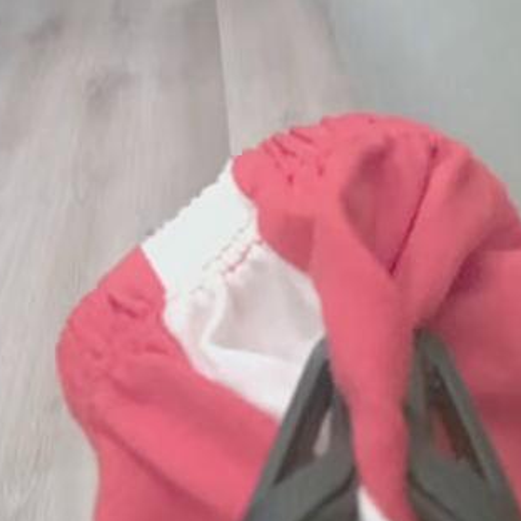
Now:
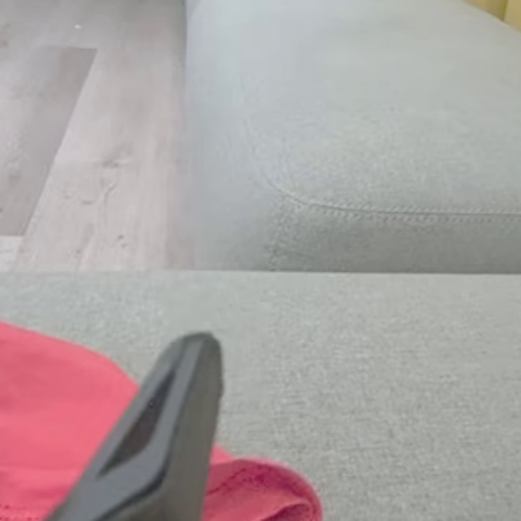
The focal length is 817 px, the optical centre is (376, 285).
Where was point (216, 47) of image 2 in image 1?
[390, 19]
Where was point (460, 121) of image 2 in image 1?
out of view
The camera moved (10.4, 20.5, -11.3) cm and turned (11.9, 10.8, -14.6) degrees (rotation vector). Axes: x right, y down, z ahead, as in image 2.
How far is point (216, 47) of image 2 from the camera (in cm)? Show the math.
In image 1: (390, 19)
Lens distortion: small
Corrected for the turn = (390, 19) rotated by (-11.9, -10.8, 14.6) degrees = (282, 187)
Parallax in y = 187 - 47 = 140 px
Pixels from centre = 187 - 285 = -98 px
Depth = (focal length × move down - pixels from centre × move ahead) / parallax = (817 × 20.5 - (-98) × (-11.3)) / 140 = (16748.5 - 1107.4) / 140 = 15641.1 / 140 = 111.7 cm
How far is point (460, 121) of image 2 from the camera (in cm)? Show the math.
In image 1: out of view, so can't triangulate
Estimated depth ≈ 78.7 cm
